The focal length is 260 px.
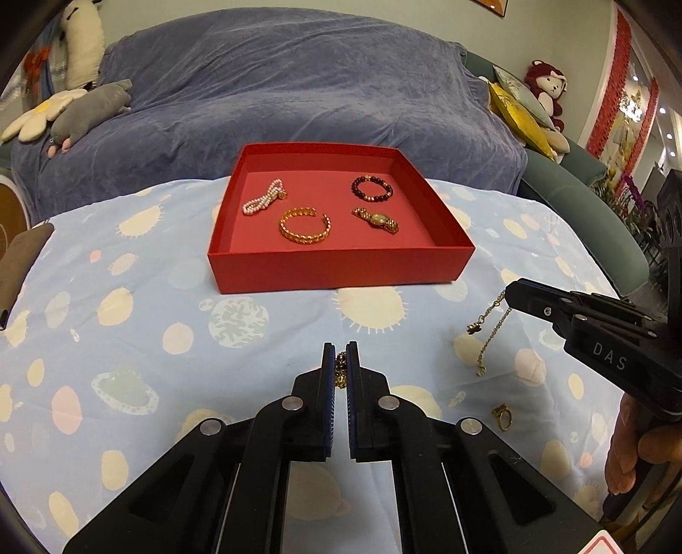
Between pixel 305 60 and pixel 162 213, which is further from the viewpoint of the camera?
pixel 305 60

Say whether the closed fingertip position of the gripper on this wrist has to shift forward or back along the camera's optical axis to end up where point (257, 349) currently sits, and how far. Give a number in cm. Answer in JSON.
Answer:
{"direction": "forward", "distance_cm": 6.2}

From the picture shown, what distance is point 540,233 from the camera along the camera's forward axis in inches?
15.80

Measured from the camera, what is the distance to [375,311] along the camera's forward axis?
233 mm

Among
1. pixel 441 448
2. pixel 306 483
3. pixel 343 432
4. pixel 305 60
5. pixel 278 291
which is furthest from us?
pixel 305 60

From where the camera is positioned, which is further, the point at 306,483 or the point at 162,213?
the point at 162,213

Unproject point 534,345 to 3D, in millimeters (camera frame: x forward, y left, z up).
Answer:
(231, -212, -65)

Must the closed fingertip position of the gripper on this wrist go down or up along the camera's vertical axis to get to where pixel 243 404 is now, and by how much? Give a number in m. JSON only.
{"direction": "down", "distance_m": 0.047}

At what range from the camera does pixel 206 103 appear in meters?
0.685

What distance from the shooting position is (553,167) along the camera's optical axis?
2.878 ft

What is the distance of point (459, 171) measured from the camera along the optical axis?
86.5cm

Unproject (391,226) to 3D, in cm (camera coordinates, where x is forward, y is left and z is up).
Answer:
(30.0, -5.7, 7.0)

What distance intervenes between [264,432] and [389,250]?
17.7 cm

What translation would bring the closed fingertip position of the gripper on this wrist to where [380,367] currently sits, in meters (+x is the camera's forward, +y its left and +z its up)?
(0.068, -0.030, -0.028)

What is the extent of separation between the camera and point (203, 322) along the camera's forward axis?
199 mm

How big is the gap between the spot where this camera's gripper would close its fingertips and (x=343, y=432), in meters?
0.072

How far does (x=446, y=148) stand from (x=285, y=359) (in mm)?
930

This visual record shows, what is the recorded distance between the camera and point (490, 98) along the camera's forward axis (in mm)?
1031

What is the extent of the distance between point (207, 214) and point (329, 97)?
0.779 metres

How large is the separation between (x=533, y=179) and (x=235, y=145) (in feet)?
3.915

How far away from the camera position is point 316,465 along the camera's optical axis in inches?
5.64

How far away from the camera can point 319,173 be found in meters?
0.380

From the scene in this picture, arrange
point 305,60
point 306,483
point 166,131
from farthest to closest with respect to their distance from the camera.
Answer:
1. point 305,60
2. point 166,131
3. point 306,483

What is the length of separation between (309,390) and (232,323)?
139 millimetres

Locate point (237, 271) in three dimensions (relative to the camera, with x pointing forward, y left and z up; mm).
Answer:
(201, 85, 12)

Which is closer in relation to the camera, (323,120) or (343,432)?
(343,432)
